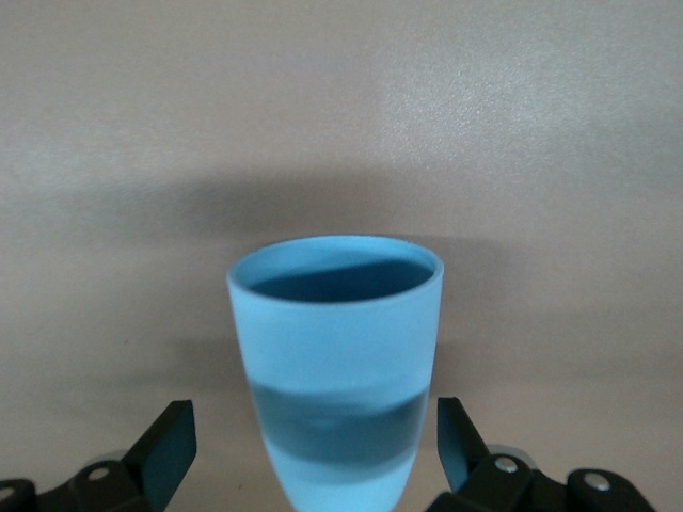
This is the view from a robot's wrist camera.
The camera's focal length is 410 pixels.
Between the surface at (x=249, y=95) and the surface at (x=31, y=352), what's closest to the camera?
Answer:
The surface at (x=249, y=95)
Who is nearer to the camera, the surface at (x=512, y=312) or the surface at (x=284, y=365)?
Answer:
The surface at (x=284, y=365)
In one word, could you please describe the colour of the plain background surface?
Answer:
Grey.
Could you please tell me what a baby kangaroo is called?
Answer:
A joey.
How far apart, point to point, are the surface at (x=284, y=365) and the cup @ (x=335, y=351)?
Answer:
19 millimetres
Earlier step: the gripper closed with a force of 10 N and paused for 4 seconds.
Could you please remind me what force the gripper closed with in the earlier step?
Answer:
The gripper closed with a force of 10 N.
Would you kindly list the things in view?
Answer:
A cup and two gripper fingers.
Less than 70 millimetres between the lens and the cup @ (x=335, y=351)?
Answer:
No
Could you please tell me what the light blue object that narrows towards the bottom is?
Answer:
It is a cup.
